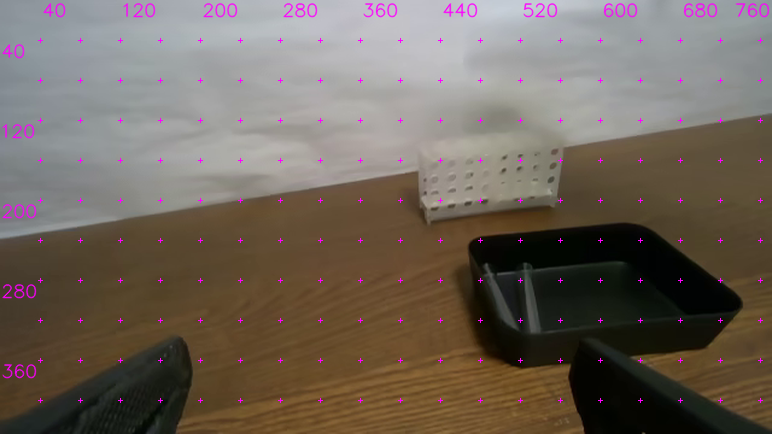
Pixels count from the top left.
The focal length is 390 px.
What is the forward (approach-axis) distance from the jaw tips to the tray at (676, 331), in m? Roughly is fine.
Approx. 0.16 meters
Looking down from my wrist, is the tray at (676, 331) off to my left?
No
